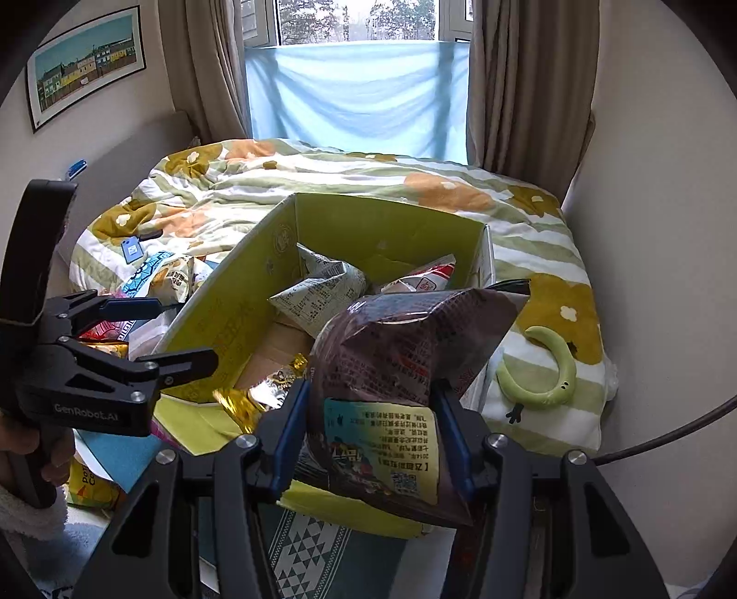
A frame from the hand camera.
distance from camera to the surface at (465, 150)?
124.3 centimetres.
Is the surface at (504, 158) or is the surface at (164, 182) the farther one from the camera?
The surface at (504, 158).
Depth estimate for the surface at (200, 105), please.
108.3 centimetres.
Compare the surface at (535, 298) with the surface at (456, 103): which one is closer to the camera?
The surface at (535, 298).
What's the distance to the surface at (217, 242) from the camera position?
79.0 centimetres.
